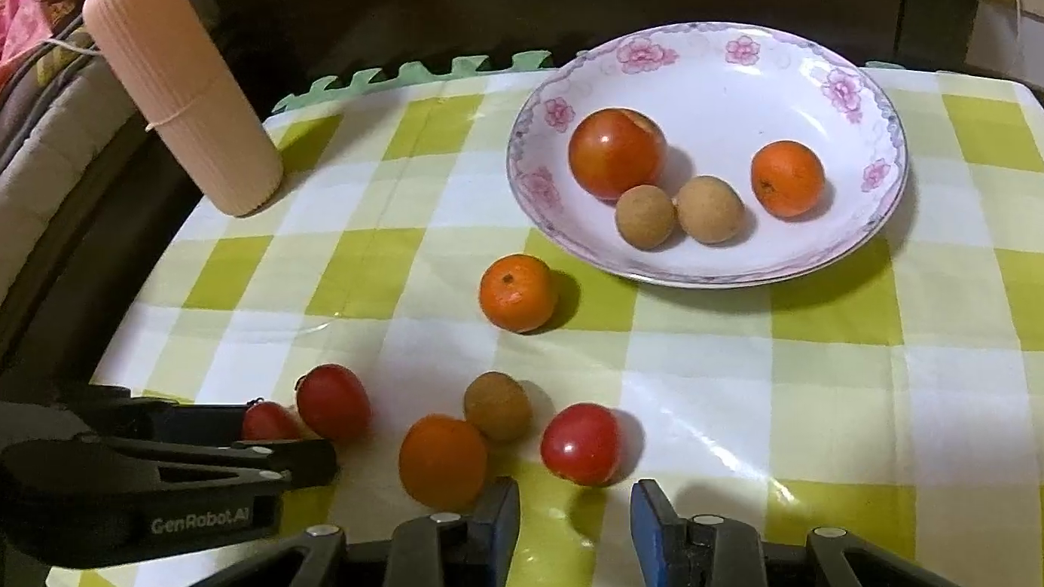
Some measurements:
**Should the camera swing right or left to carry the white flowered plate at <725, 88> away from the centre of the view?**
left

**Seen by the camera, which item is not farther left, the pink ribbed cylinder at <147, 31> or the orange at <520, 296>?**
the orange

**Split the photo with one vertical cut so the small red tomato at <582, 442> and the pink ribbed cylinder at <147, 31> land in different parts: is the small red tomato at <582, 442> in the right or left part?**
right

